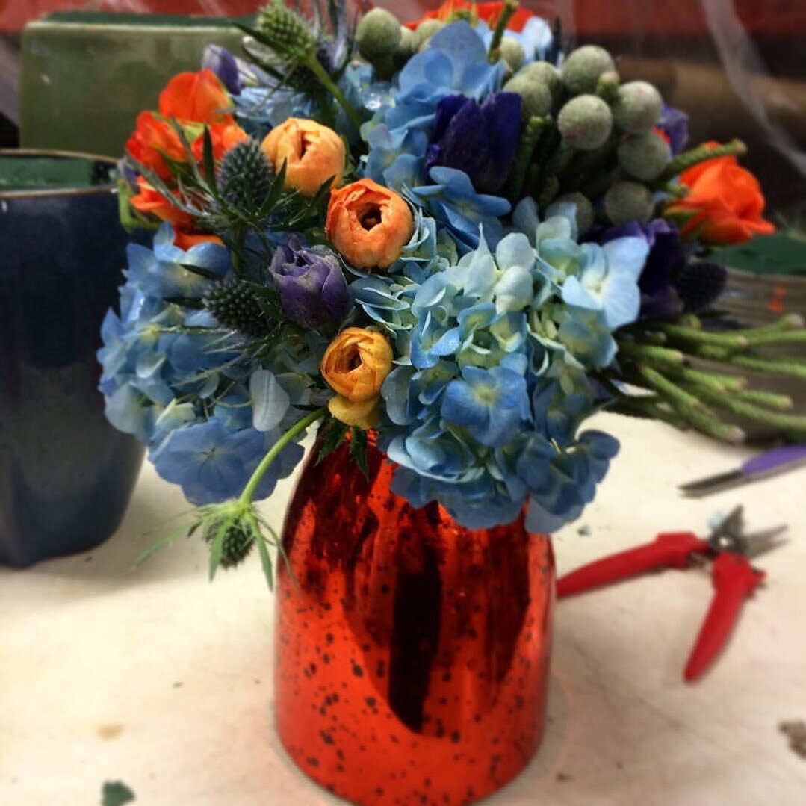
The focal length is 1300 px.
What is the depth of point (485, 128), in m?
0.56
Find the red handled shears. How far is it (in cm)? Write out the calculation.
Pixel: (683, 556)
Edges: (557, 582), (763, 574)
Size in pixels = sqrt((763 - 557)**2 + (582 - 574)**2) = 206 px
Actual size ~ 14.2 cm
Depth = focal length * actual size / size in pixels = 1300 * 14.2 / 206 = 89.6 cm
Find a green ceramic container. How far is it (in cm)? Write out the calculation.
Pixel: (104, 72)
Edges: (21, 111), (250, 18)
Size in pixels = sqrt((250 - 21)**2 + (111 - 18)**2) = 247 px
Actual size ~ 20.5 cm
Depth = focal length * actual size / size in pixels = 1300 * 20.5 / 247 = 107.9 cm
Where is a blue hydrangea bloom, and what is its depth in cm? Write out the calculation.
Pixel: (493, 381)
Edges: (486, 527), (506, 236)
Size in pixels = sqrt((506 - 486)**2 + (527 - 236)**2) = 292 px
Actual size ~ 12.3 cm
Depth = focal length * actual size / size in pixels = 1300 * 12.3 / 292 = 54.8 cm
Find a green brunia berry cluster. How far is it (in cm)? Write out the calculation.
Pixel: (595, 140)
Edges: (501, 50), (683, 193)
Size in pixels = sqrt((683 - 501)**2 + (193 - 50)**2) = 231 px
Actual size ~ 10.3 cm
Depth = focal length * actual size / size in pixels = 1300 * 10.3 / 231 = 58.0 cm
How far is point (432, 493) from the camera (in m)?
0.56
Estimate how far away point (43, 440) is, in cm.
84.4
